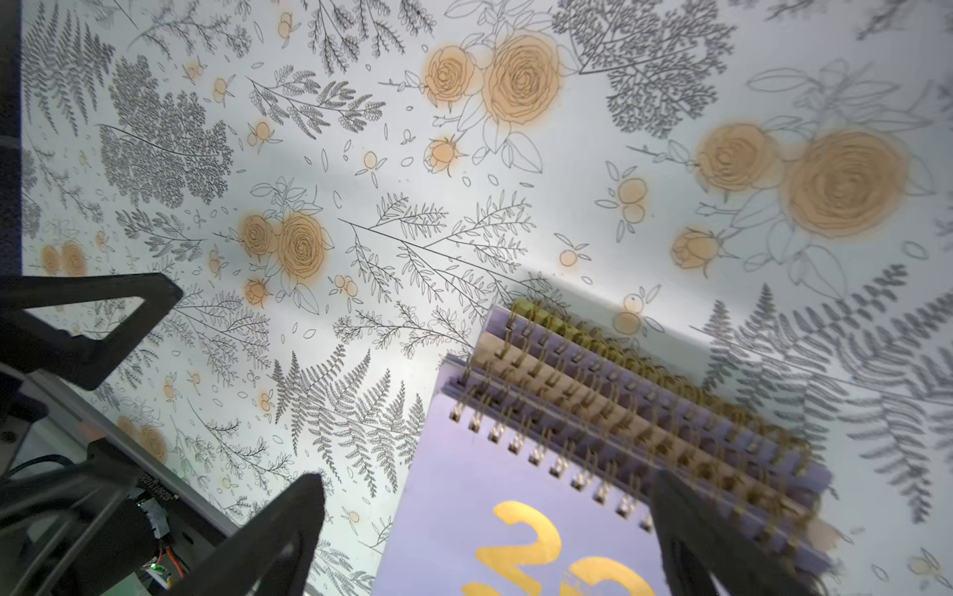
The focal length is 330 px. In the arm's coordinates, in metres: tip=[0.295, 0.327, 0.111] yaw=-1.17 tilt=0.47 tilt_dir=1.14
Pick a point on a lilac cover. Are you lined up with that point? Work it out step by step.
Lilac cover: pixel (468, 475)
Spot straight below the gripper: (511, 433)
Gap right in the picture ~ -0.017 m
Gap up in the picture ~ -0.020 m
Picture right, in the arm's axes = (cos(yaw), sin(yaw)) = (cos(-1.17), sin(-1.17)) = (0.390, -0.921)
Picture up, in the arm's axes = (-sin(yaw), cos(yaw)) = (0.921, 0.390)
Move = gap right * picture right + gap up * picture up = -0.017 * (0.390, -0.921) + (-0.020) * (0.921, 0.390) = (-0.025, 0.008) m
Goal = tip + move = (0.295, 0.327) + (-0.025, 0.008) = (0.270, 0.335) m
Length of the move = sqrt((-0.025)**2 + 0.008**2) = 0.026 m
Lined up (within 0.02 m)? 0.026 >= 0.02, so no
